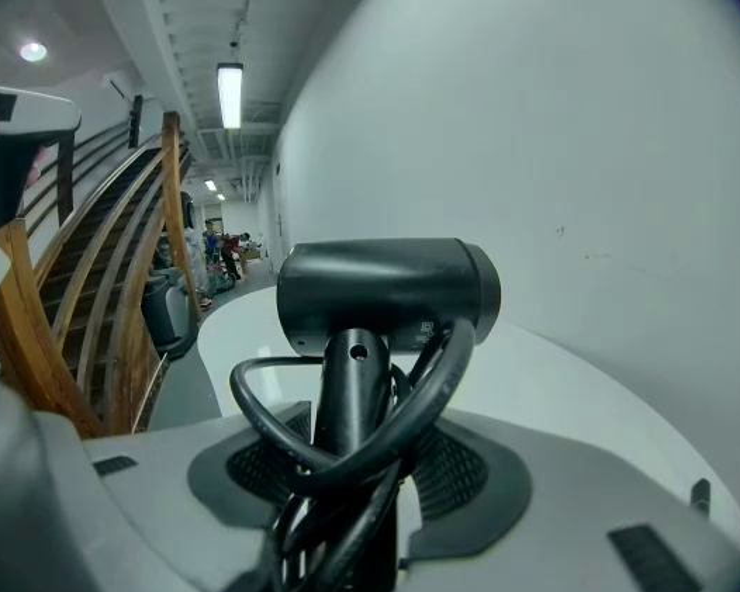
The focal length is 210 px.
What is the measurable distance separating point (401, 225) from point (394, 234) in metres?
0.051

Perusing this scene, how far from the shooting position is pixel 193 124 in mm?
1851

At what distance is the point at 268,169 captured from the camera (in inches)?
145.24

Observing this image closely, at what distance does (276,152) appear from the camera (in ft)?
8.896

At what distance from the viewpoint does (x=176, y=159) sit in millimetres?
1550

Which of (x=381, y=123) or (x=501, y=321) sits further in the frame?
(x=381, y=123)

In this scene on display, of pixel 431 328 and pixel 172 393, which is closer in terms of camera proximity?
pixel 431 328

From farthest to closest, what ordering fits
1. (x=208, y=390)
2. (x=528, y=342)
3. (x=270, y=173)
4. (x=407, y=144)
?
(x=270, y=173)
(x=208, y=390)
(x=407, y=144)
(x=528, y=342)

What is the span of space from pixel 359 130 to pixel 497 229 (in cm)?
78.6

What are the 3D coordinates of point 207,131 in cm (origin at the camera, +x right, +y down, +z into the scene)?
(-228.1, -237.7, 208.1)

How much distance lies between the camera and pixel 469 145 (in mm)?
437

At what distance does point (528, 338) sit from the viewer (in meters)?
0.384

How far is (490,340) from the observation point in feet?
1.283

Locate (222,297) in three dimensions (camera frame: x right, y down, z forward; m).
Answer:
(-2.510, 0.026, 3.164)

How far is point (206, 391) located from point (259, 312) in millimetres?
1350

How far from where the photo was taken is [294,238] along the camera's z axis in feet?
7.622

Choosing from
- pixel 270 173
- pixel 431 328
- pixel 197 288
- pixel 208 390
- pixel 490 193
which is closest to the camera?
pixel 431 328

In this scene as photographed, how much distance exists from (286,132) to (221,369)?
282.3 centimetres

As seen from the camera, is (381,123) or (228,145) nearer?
(381,123)

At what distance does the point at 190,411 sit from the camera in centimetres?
104.9

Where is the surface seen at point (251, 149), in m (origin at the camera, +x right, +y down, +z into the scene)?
(-2.179, -2.751, 3.150)

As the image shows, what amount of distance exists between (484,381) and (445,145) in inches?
22.56

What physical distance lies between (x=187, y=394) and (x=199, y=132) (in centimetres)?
337.7
